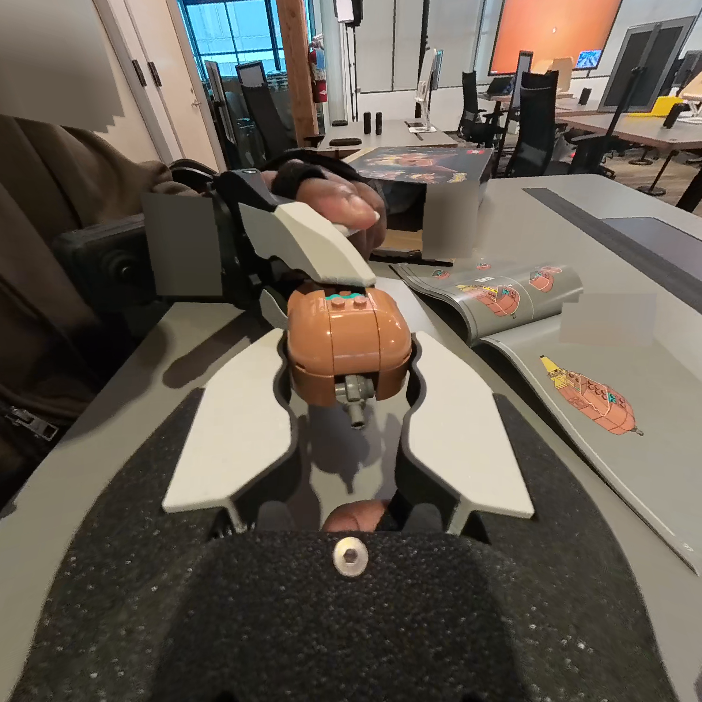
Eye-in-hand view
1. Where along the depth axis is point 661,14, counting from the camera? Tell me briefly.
About 161.9 in.
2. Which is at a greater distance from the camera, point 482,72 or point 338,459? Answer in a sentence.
It's point 482,72.
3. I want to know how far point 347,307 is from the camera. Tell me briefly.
Looks like 4.2 in.
